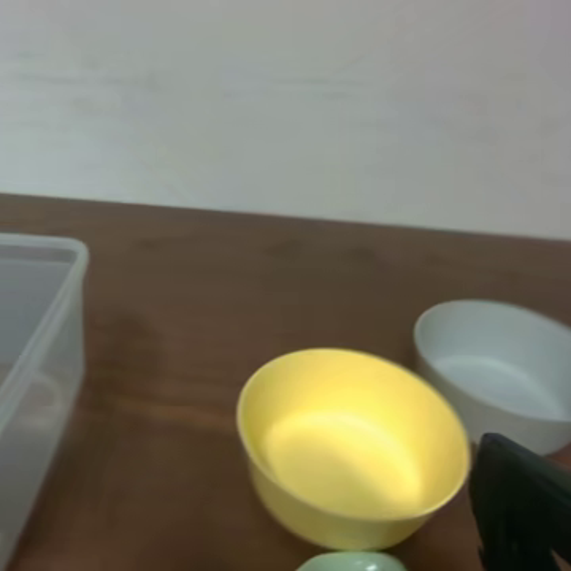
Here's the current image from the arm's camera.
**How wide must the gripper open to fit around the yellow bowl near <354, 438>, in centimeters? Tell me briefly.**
A grasp on the yellow bowl near <354, 438> requires a jaw opening of about 11.7 centimeters.

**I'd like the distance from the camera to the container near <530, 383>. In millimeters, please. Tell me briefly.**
The estimated depth of the container near <530, 383> from the camera is 368 millimeters.

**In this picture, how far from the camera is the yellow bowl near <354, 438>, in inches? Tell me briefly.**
In this image, the depth of the yellow bowl near <354, 438> is roughly 12.5 inches.

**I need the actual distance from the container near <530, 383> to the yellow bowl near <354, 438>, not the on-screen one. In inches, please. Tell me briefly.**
The container near <530, 383> and the yellow bowl near <354, 438> are 6.0 inches apart.

